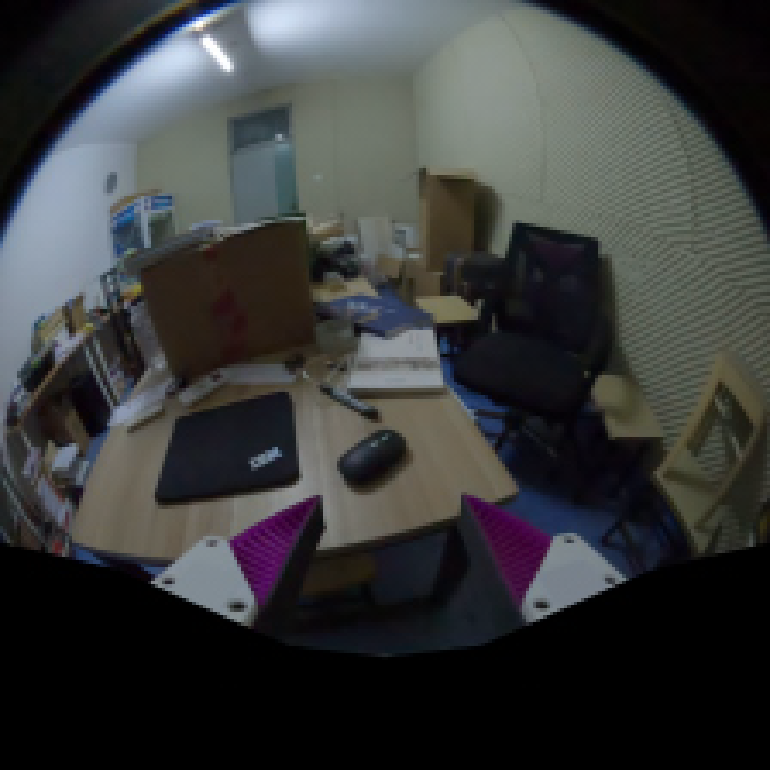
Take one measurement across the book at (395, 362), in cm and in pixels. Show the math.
Real span ≈ 17.7 cm
Edges: (350, 366), (439, 359)
Span in pixels = √((439 - 350)² + (366 - 359)²) = 89 px
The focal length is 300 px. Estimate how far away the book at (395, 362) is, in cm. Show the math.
Depth = focal length · real span / span in pixels = 300 · 17.7 / 89 = 59.7 cm
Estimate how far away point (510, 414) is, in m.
1.239
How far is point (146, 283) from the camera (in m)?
0.490
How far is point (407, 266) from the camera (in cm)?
249.1
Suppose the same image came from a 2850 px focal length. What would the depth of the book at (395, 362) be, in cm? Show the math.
Depth = focal length · real span / span in pixels = 2850 · 17.7 / 89 = 566.8 cm
